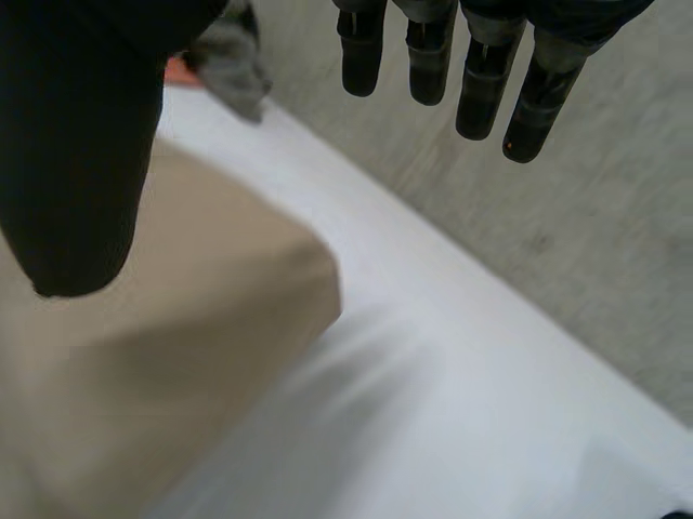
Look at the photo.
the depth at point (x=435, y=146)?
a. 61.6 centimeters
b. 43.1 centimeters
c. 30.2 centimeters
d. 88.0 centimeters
a

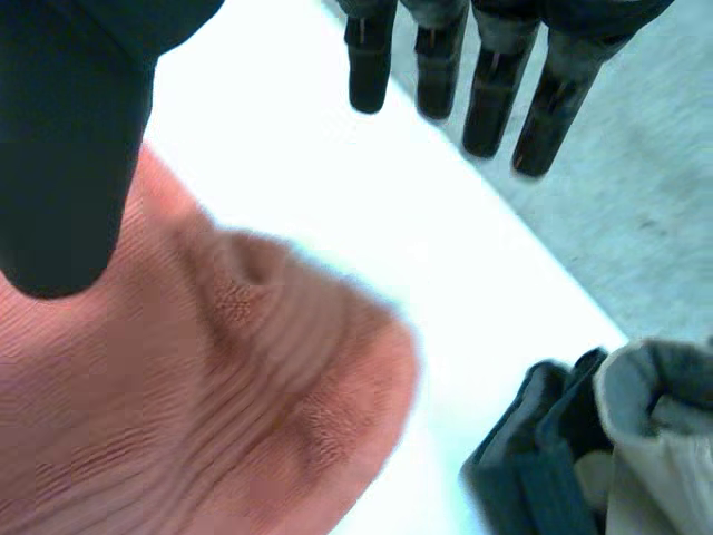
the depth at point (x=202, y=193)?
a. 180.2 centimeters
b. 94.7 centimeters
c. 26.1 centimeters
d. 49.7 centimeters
c

